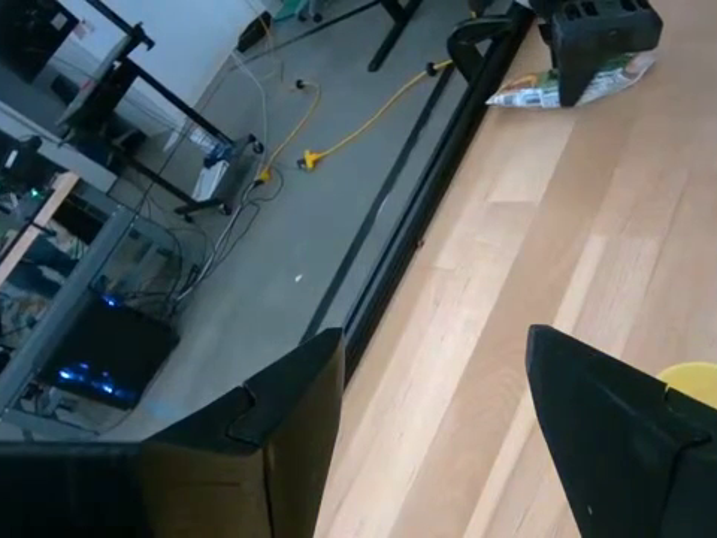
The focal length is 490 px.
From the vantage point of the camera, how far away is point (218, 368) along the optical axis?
2324mm

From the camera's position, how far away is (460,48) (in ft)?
1.679

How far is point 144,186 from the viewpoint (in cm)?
384.1

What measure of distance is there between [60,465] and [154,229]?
320.1 centimetres

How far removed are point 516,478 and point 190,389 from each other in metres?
2.373

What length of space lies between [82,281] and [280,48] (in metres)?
2.845

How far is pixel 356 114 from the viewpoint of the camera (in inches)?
107.67

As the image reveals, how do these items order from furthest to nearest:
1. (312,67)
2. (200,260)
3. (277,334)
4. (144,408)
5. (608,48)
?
1. (312,67)
2. (200,260)
3. (144,408)
4. (277,334)
5. (608,48)

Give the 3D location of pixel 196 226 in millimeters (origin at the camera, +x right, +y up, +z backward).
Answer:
(-1109, 292, -3384)

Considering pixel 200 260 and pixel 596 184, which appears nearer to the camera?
pixel 596 184

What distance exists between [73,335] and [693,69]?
8.712 feet

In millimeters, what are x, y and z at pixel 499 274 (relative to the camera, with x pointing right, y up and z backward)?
(103, -4, -346)

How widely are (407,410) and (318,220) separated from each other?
211.5 cm

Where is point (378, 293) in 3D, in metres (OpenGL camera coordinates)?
(0.017, -0.021, -0.405)

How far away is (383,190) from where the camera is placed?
2.161 meters

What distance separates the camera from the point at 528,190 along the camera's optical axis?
37.0 centimetres

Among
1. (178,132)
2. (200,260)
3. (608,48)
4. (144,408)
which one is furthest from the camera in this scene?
(178,132)

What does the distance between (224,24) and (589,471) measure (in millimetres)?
5101

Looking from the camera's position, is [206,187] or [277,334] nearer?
[277,334]

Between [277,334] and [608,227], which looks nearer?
[608,227]

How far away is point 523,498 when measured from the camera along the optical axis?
256 millimetres

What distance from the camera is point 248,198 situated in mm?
3148

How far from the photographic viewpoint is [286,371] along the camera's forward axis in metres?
0.086
